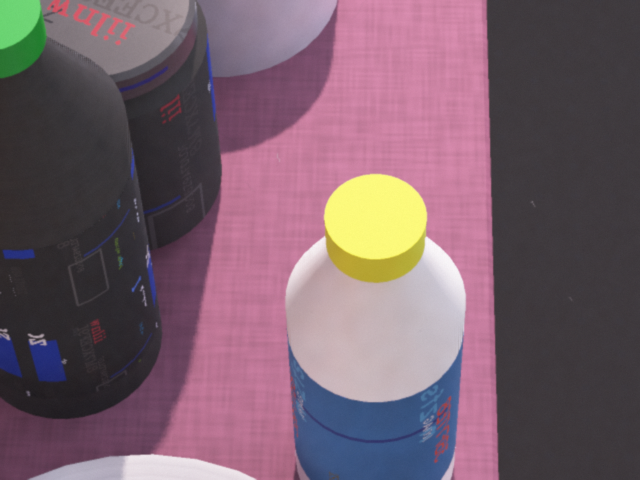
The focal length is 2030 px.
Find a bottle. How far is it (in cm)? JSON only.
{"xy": [375, 341], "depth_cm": 61.3}
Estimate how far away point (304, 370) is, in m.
0.638
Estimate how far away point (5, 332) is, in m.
0.688
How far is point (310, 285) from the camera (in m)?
0.620
